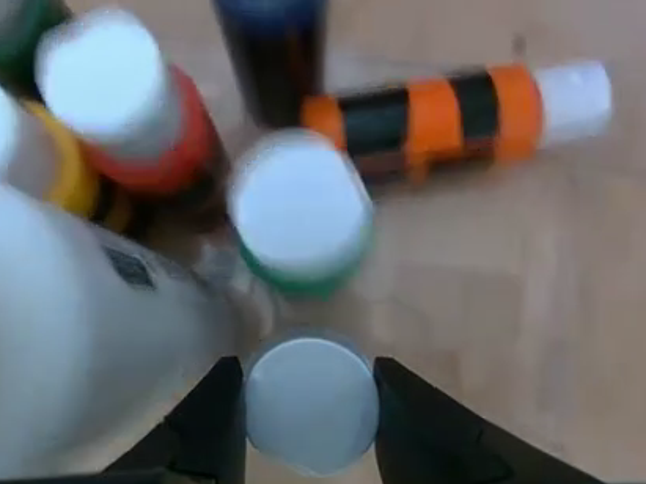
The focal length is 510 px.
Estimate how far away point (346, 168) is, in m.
0.096
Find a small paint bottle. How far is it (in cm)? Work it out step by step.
Location: (495, 112)
Endpoints: (451, 75), (466, 159)
Size in the image = √((466 − 451)² + (159 − 75)²) = 85 px
Actual size ≈ 2.8 cm
Distance from the camera = focal length × actual size ÷ size in the image = 510 × 2.8 ÷ 85 = 16.8 cm
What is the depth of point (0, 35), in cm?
13.6
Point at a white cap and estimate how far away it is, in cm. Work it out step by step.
Location: (576, 85)
Endpoints: (570, 64), (579, 139)
Size in the image = √((579 − 570)² + (139 − 64)²) = 76 px
Actual size ≈ 2.5 cm
Distance from the camera = focal length × actual size ÷ size in the image = 510 × 2.5 ÷ 76 = 16.8 cm
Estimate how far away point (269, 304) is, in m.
0.196
